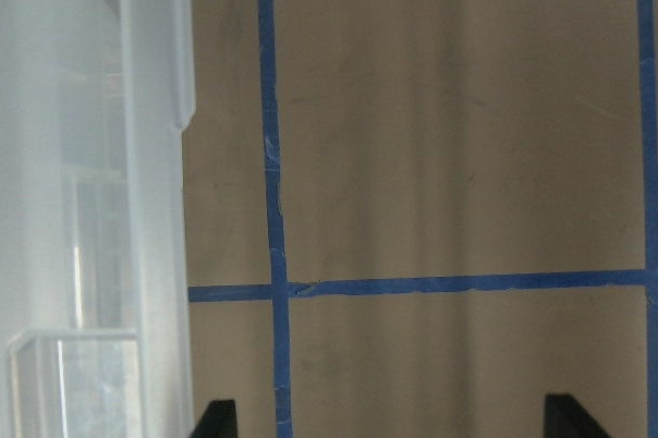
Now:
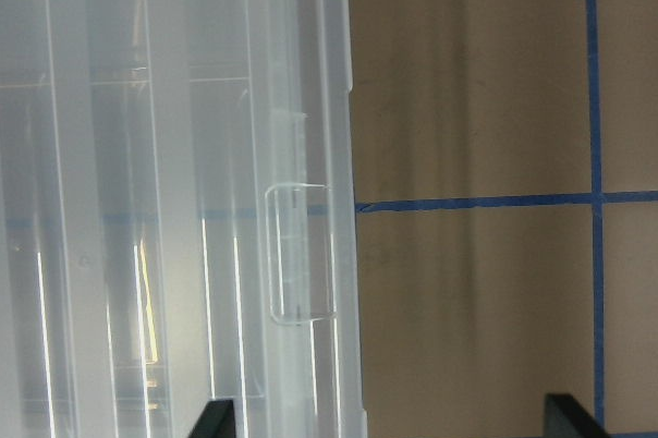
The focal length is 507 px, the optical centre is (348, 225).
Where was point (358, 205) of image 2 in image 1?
[293, 286]
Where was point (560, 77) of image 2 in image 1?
[598, 95]
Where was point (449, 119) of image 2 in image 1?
[431, 156]
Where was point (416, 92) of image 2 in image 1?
[381, 115]
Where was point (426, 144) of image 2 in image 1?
[396, 194]
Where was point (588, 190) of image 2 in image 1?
[641, 265]
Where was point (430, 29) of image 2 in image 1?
[402, 21]
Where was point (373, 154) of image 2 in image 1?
[314, 208]
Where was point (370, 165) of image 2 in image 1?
[311, 225]
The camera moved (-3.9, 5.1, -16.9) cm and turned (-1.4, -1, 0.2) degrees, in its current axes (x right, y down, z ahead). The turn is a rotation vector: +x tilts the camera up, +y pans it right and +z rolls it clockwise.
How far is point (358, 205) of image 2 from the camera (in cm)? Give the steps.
Same point in image 1: (293, 286)
Lens distortion: small
Without the rotation = (293, 286) rotated by (1.4, 1, -0.2) degrees = (302, 274)
Shift in y = 274 − 205 = 69 px
Pixels from centre = 274 − 225 = 49 px
Depth = (focal length × move down − pixels from centre × move ahead) ÷ shift = (507 × 5.1 − 49 × (-16.9)) ÷ 69 = (2585.7 − (-828.1)) ÷ 69 = 3413.8 ÷ 69 = 49.5 cm
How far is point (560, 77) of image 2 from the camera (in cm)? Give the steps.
Same point in image 1: (598, 95)
Lens distortion: small
Without the rotation = (598, 95) rotated by (1.4, 1, -0.2) degrees = (610, 80)
Shift in x = 610 − 560 = 50 px
Pixels from centre = 610 − 348 = 262 px
Depth = (focal length × move right − pixels from centre × move ahead) ÷ shift = (507 × (-3.9) − 262 × (-16.9)) ÷ 50 = (-1977.3 − (-4427.8)) ÷ 50 = 2450.5 ÷ 50 = 49.0 cm
